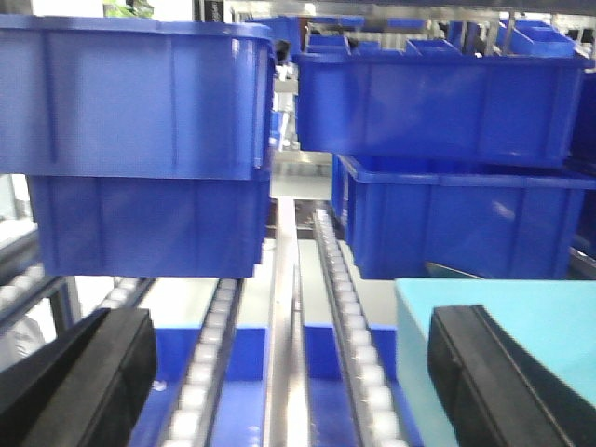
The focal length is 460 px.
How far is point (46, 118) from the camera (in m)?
0.529
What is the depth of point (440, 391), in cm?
10.6
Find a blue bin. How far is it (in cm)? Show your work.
Position in the image: (367, 104)
Edge pixels: (298, 104), (575, 113)
Span in the image = √((575 - 298)² + (113 - 104)²) = 277 px
Actual span ≈ 44.3 cm
Depth = focal length × actual span / span in the image = 460 × 44.3 / 277 = 73.6 cm
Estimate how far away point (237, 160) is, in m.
0.562
